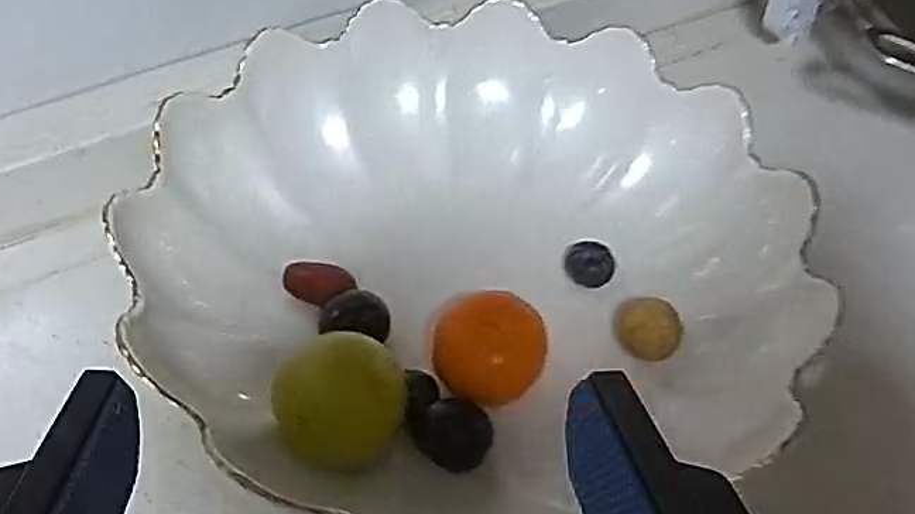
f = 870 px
The blueberry at (x=592, y=266) and the green round fruit at (x=342, y=393) are 14.0 centimetres apart.
The green round fruit at (x=342, y=393) has a width of 4.7 centimetres.
The picture puts the green round fruit at (x=342, y=393) at a depth of 28.9 centimetres.
Given the blueberry at (x=592, y=266) and the white scalloped bowl, the farther one from the lens is the white scalloped bowl.
